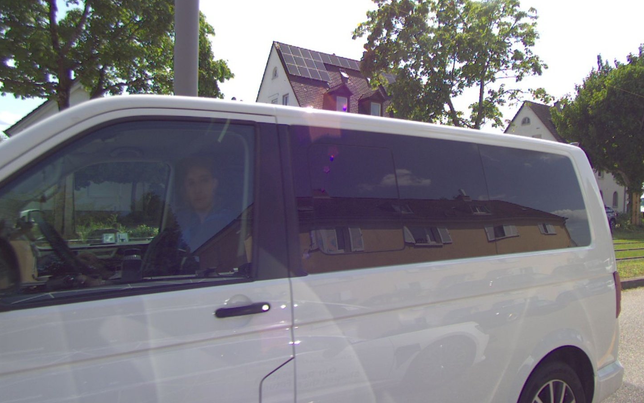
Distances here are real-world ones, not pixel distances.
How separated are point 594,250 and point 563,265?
0.37m

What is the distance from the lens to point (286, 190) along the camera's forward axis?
1858 mm

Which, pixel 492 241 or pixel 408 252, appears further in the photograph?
pixel 492 241

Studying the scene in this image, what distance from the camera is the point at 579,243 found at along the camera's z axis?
2662 mm

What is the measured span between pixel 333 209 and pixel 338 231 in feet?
0.55

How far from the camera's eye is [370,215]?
6.79ft

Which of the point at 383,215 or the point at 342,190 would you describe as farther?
the point at 342,190

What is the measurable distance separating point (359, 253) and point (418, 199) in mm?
372

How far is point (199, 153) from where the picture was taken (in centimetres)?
164

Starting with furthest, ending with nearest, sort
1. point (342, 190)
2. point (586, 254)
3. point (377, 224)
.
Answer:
point (586, 254) → point (342, 190) → point (377, 224)

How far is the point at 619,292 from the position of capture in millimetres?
2809

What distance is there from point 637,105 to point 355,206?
31530 mm

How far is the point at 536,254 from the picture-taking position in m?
2.42

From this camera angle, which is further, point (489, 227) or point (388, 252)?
point (489, 227)

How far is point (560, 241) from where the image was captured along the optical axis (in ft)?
8.37

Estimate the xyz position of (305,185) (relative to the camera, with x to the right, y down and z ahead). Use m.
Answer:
(-0.08, -0.07, 2.06)

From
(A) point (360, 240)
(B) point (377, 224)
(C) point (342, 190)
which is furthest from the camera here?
(C) point (342, 190)

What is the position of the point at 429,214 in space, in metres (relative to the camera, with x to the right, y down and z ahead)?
(0.50, 0.06, 2.08)

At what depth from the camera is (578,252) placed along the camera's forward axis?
8.62 feet

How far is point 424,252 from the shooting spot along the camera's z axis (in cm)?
198

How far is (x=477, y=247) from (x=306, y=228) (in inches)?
34.7

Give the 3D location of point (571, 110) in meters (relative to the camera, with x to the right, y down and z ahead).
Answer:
(16.78, -5.87, 29.97)

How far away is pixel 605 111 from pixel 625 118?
1.17 meters
